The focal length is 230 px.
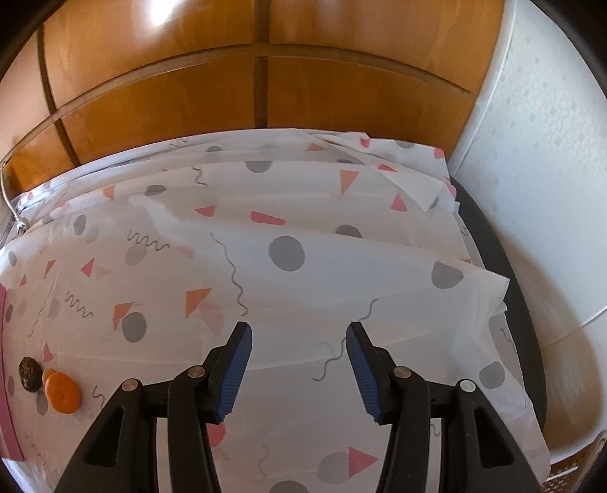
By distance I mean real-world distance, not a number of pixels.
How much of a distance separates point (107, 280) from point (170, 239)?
90 millimetres

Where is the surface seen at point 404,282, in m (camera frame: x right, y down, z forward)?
(0.087, 0.015, 0.177)

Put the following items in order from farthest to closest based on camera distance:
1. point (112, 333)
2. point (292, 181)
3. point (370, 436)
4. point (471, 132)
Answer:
1. point (471, 132)
2. point (292, 181)
3. point (112, 333)
4. point (370, 436)

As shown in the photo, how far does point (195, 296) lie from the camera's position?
198 millimetres

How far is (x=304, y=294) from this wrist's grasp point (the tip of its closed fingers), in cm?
7.1

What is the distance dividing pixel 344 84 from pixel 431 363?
0.372m

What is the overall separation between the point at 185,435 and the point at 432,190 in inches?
12.99

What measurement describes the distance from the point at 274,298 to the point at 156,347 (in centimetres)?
11.7

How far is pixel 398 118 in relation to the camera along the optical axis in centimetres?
31.5

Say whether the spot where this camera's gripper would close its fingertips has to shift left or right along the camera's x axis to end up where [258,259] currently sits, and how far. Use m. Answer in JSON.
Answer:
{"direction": "left", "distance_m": 0.036}

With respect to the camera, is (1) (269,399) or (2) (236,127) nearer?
(1) (269,399)

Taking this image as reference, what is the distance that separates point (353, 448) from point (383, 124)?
438mm

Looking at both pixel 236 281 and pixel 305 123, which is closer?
pixel 236 281

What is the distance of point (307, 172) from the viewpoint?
25.3 cm

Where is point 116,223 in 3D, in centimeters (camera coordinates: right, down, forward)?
(-23.6, -5.3, 23.3)

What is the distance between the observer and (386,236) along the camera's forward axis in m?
0.249

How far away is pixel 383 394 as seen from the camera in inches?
2.62

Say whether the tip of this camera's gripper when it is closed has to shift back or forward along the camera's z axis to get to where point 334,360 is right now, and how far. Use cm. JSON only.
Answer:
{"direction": "forward", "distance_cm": 4.6}

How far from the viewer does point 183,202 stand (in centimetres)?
23.5

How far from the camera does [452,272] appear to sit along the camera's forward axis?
164 mm

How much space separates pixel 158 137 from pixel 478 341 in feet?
1.637

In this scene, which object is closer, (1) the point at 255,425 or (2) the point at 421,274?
(1) the point at 255,425

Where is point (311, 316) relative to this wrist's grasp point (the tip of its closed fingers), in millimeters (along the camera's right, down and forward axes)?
(10, 7, 63)

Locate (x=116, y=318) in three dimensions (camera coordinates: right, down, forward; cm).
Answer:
(-18.0, 5.4, 17.6)

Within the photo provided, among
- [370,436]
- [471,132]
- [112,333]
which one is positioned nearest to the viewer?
[370,436]

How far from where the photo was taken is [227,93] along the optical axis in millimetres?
262

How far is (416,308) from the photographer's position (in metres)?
0.180
